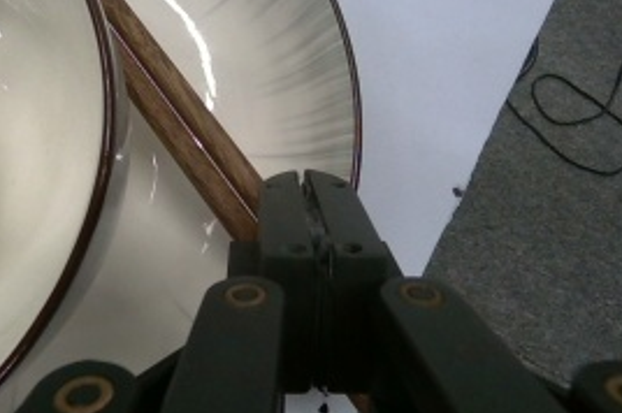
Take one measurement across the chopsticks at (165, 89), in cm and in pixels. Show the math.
True span ≈ 1.3 cm
Endpoints: (139, 110), (183, 76)
Apparent span = √((183 − 139)² + (110 − 76)²) = 56 px
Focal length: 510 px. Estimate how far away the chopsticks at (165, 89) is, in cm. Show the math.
Distance from the camera = focal length × true span ÷ apparent span = 510 × 1.3 ÷ 56 = 11.8 cm
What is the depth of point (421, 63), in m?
0.17
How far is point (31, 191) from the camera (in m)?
0.13
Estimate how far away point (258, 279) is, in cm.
7.5
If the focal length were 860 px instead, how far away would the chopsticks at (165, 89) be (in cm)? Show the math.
Distance from the camera = focal length × true span ÷ apparent span = 860 × 1.3 ÷ 56 = 20.0 cm
